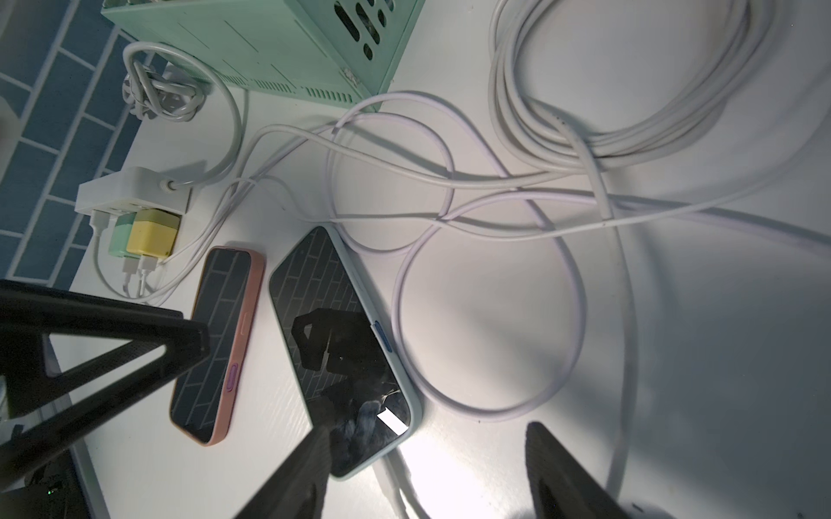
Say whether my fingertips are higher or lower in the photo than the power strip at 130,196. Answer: Lower.
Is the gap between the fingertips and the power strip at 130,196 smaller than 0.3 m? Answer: No.
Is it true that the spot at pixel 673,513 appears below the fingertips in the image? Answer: Yes.
